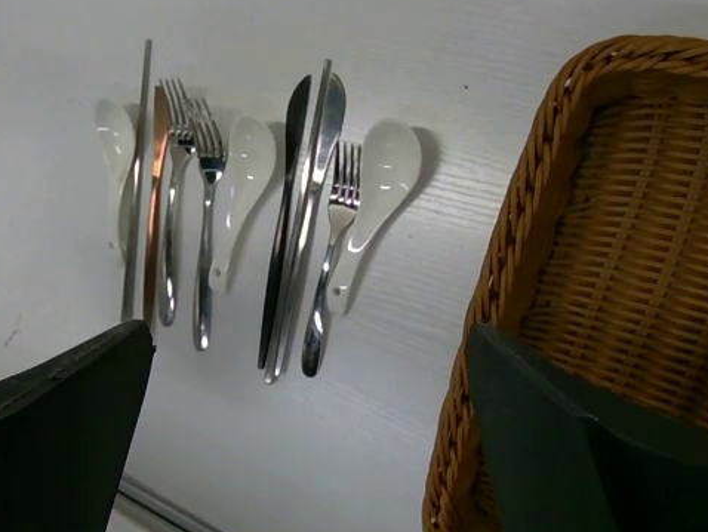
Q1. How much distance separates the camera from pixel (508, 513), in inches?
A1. Roughly 5 in from the viewpoint.

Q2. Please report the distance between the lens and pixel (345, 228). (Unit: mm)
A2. Pixel (345, 228) sits about 396 mm away.

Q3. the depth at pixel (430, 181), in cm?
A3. 37 cm.

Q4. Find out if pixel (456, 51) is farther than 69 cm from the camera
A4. no

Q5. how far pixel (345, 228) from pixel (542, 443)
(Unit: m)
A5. Best guess: 0.31 m.

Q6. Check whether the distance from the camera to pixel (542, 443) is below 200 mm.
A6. yes

